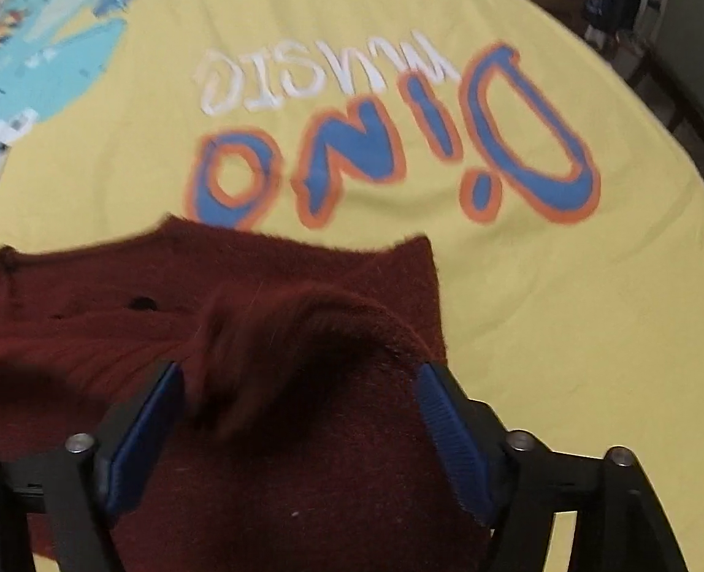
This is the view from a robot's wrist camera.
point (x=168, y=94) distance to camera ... 32.7 cm
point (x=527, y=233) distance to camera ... 25.3 cm
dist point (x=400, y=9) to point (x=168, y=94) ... 32.7 cm
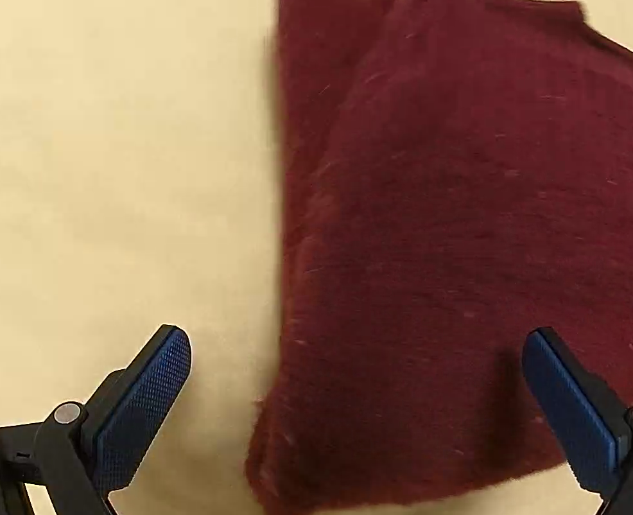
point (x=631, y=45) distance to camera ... 20.0 cm
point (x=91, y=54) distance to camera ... 16.9 cm
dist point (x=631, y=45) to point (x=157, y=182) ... 34.0 cm
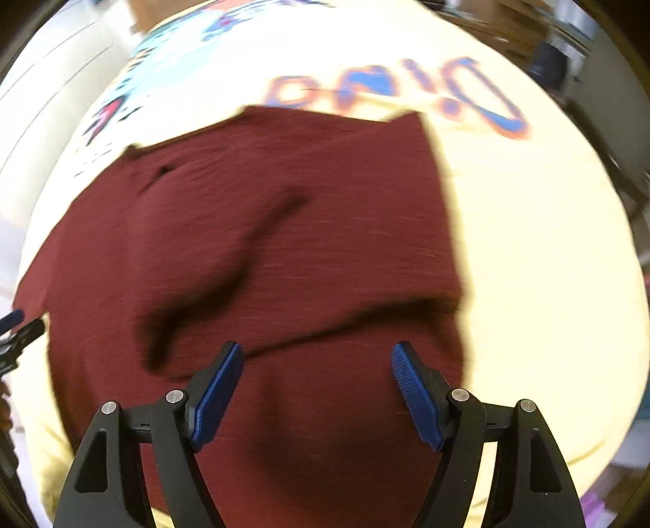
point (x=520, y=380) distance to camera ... 14.1 cm
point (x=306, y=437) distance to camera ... 12.1 cm
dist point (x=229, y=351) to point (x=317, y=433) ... 7.0 cm
